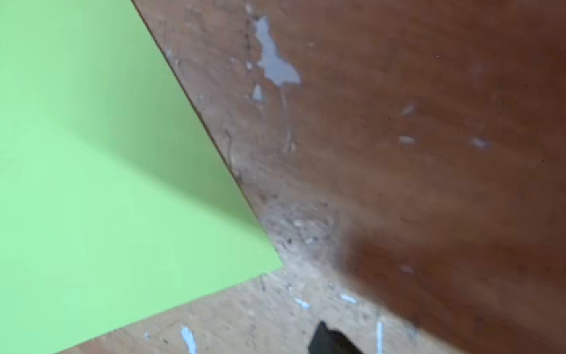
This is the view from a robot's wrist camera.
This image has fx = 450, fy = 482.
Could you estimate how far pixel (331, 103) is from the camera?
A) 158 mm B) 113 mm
B
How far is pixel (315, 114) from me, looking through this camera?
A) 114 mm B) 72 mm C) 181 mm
A
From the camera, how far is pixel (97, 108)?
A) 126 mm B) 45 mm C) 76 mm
A
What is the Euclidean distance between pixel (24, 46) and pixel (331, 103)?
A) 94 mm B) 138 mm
A
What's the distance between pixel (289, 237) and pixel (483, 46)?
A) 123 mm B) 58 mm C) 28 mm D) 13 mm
B
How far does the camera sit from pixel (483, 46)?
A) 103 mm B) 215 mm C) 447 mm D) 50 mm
A
